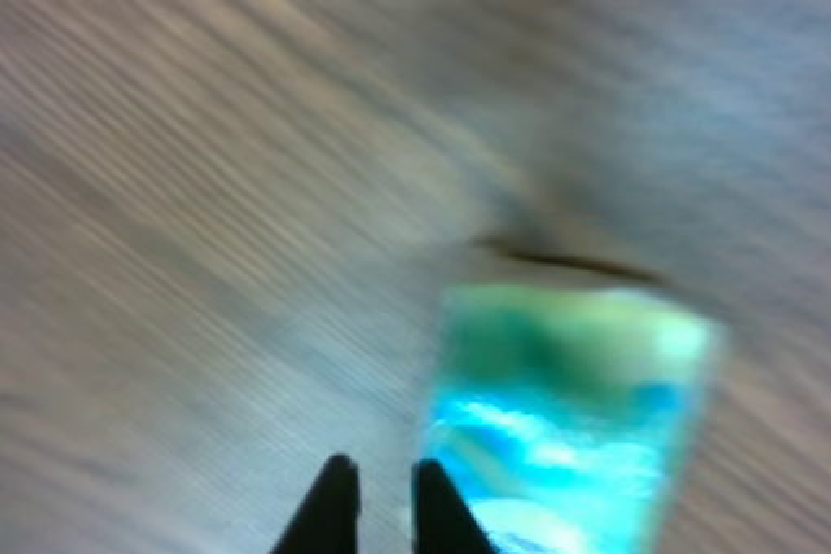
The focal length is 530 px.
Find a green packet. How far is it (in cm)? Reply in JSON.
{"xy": [575, 367], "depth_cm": 13.0}
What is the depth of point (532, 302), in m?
0.13
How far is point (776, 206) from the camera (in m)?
0.11
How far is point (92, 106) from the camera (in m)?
0.15
